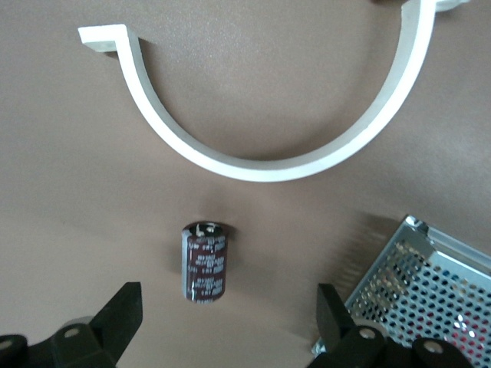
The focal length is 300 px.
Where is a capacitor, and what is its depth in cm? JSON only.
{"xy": [205, 237], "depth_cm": 18.5}
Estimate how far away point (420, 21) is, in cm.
14.6
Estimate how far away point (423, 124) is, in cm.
18.0
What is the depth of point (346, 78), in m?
0.175
